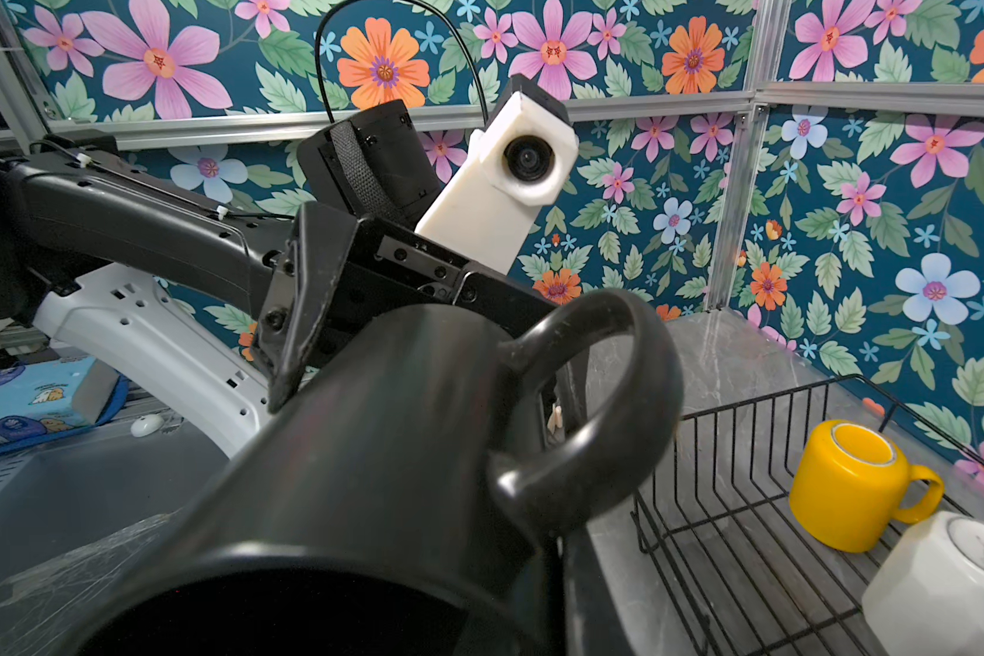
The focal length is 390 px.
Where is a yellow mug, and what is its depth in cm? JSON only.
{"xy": [855, 473], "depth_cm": 36.1}
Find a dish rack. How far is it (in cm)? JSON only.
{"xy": [766, 592], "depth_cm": 38.6}
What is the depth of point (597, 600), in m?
0.061
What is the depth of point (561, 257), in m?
0.767
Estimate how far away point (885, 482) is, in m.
0.352
